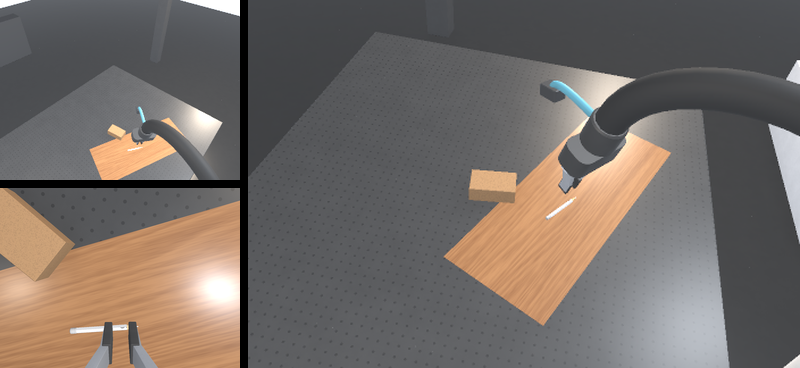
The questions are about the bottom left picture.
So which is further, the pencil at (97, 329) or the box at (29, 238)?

pencil

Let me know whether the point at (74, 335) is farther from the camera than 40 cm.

No.

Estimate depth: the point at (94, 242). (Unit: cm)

19.8

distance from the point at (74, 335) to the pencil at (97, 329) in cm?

3.5

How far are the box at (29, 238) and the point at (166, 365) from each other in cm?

22.3

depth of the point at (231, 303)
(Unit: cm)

20.4

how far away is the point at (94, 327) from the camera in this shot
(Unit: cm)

20.7

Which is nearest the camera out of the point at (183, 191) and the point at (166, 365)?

point at (183, 191)

